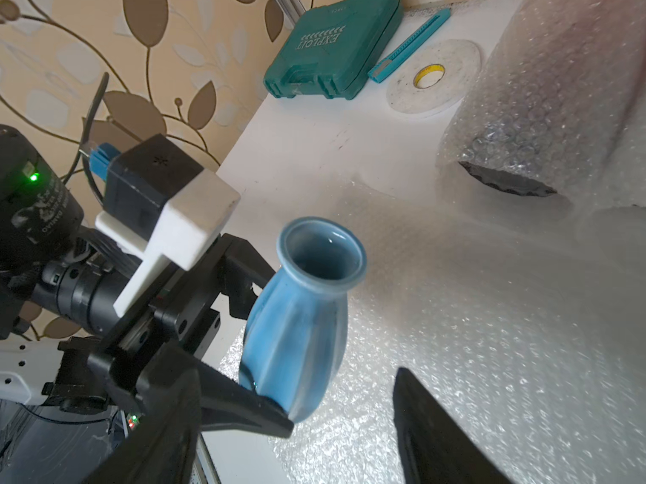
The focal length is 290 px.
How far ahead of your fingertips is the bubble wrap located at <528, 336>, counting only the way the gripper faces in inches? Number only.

4.2

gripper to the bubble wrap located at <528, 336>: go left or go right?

right

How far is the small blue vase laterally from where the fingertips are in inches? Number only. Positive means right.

0.1

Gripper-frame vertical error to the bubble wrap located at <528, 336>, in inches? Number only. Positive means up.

-3.5

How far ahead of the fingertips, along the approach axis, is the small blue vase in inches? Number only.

1.2

